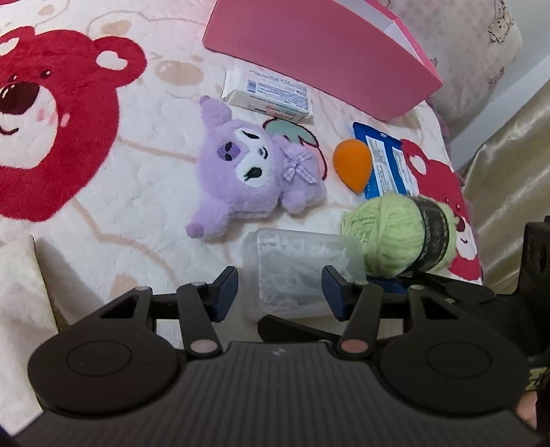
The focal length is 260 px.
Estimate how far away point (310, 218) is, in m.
0.211
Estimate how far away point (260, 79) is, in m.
0.222
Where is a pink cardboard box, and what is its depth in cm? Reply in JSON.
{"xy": [352, 50], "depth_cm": 22.6}
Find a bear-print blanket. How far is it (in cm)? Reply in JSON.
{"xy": [103, 84], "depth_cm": 16.3}
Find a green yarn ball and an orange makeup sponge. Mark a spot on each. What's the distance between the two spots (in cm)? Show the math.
Green yarn ball: pixel (388, 227), depth ≈ 17.9 cm
Orange makeup sponge: pixel (352, 159), depth ≈ 23.3 cm
Gap across the image ≈ 6.3 cm
Depth gap = 23.3 - 17.9 = 5.4 cm
Distance = √(gap across the image² + depth gap²) = √(6.3² + 5.4²) = 8.3 cm
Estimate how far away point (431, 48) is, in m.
0.376
